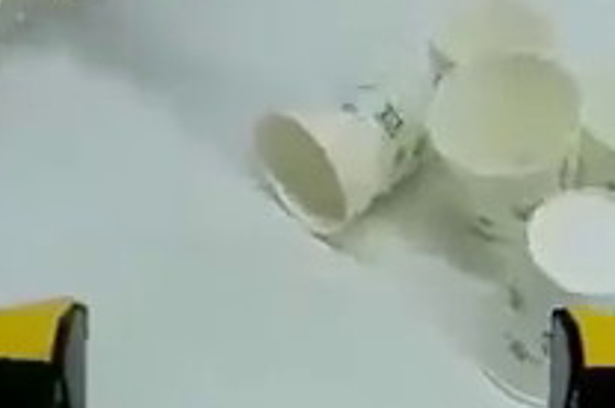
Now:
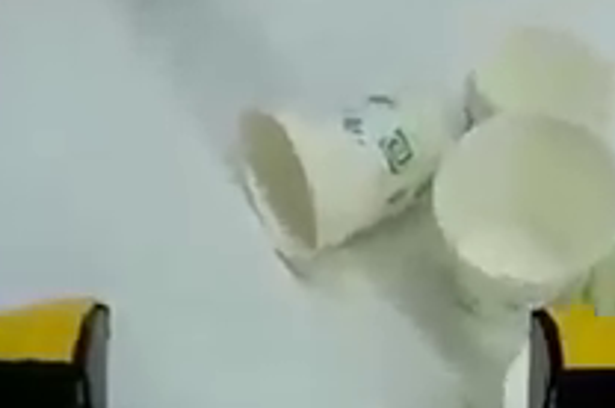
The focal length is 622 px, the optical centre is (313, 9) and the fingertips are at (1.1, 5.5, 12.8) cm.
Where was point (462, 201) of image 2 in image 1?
[450, 134]
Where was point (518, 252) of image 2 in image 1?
[507, 159]
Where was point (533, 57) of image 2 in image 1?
[478, 17]
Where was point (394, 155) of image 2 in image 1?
[388, 123]
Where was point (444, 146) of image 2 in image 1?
[425, 103]
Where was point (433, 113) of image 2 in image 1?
[411, 87]
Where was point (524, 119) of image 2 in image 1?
[480, 61]
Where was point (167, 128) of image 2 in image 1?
[189, 163]
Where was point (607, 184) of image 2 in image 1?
[562, 90]
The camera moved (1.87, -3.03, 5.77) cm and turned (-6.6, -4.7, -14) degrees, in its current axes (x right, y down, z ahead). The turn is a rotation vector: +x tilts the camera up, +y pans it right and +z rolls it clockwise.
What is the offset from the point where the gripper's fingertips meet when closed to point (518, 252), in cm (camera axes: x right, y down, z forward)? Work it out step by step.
Same point in image 1: (507, 159)
Lens distortion: too large to triangulate
Depth by eye ≈ 20.2 cm
Right of the camera ≈ 7.3 cm
Down from the camera ≈ 8.7 cm
From the fingertips = (right, down, depth) − fingertips = (7.3, 8.7, 20.2) − (1.1, 5.5, 12.8) = (6.2, 3.2, 7.4) cm
Between the fingers? no
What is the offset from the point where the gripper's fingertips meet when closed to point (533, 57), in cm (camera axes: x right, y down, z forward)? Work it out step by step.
Same point in image 1: (478, 17)
Lens distortion: small
With the camera's turn undone = (478, 17) rotated by (6.6, 4.7, 14) degrees = (536, -8)
Disparity in y = -8 − 57 = -65 px
Pixels from centre = -8 − 9 = -17 px
Depth = (focal length × move down − pixels from centre × move ahead) ÷ disparity = (622 × (-3.03) − (-17) × 5.77) ÷ (-65) = (-1884.66 − (-98.09)) ÷ (-65) = -1786.57 ÷ (-65) = 27.5 cm
Right of the camera ≈ 10.2 cm
Down from the camera ≈ 2.2 cm
From the fingertips = (right, down, depth) − fingertips = (10.2, 2.2, 27.5) − (1.1, 5.5, 12.8) = (9.1, -3.3, 14.7) cm
Between the fingers? no
